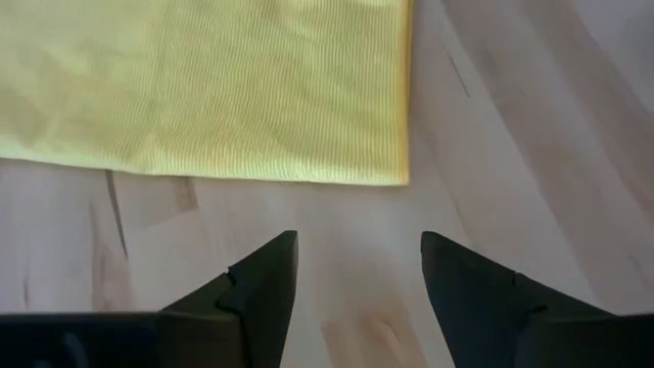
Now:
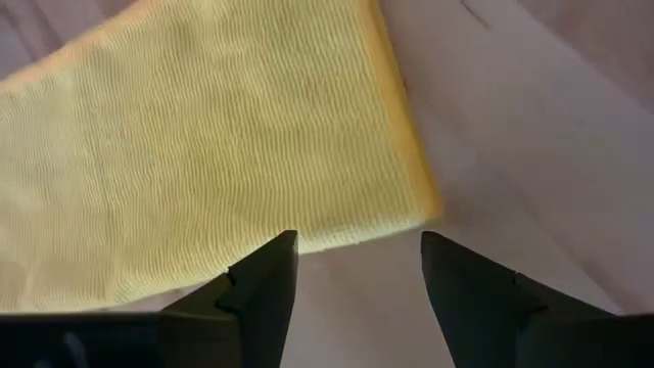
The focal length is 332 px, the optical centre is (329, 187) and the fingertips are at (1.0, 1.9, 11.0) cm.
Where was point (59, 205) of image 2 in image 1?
[106, 78]
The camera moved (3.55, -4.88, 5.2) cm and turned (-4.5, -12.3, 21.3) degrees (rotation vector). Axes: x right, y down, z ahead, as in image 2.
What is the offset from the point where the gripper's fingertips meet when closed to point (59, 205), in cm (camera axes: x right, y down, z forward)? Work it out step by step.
In image 1: (106, 78)
Lens distortion: small
Without the rotation = (106, 78) rotated by (4.5, 12.3, -21.3) degrees = (168, 132)
Parallax in x = 168 - 59 = 109 px
Pixels from centre = 168 - 329 = -161 px
Depth = (focal length * move right - pixels from centre * move ahead) / parallax = (332 * 3.55 - (-161) * 5.2) / 109 = (1178.6 - (-837.2)) / 109 = 2015.8 / 109 = 18.5 cm
Right of the camera ~ -15.3 cm
Down from the camera ~ 1.1 cm
Offset = (right, down, depth) - fingertips = (-15.3, 1.1, 18.5) - (1.0, 1.9, 11.0) = (-16.3, -0.8, 7.5) cm
Would the fingertips close on that exact spot? no
